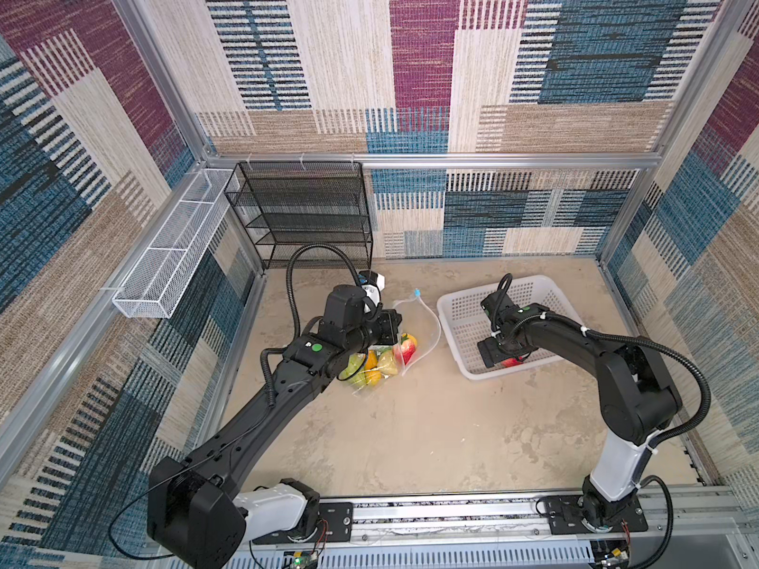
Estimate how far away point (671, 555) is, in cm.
70.7
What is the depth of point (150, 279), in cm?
72.3
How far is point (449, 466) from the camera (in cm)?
82.4
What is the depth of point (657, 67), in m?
0.812
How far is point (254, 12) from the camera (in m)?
0.711
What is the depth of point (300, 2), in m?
0.700
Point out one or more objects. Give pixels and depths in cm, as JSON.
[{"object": "black wire shelf rack", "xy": [277, 204], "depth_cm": 108.4}, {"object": "white wire mesh tray", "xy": [155, 286], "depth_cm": 71.8}, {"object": "aluminium rail frame", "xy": [703, 528], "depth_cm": 73.9}]
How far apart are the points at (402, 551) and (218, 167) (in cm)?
100.8
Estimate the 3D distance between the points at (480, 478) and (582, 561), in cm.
23.8
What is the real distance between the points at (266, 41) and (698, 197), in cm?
102.2
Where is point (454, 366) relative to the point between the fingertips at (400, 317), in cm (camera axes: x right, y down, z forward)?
12.6, 12.4, 8.5
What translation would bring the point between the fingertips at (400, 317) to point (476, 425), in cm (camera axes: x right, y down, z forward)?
17.9, 26.9, 9.1
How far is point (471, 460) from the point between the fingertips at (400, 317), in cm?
37.2
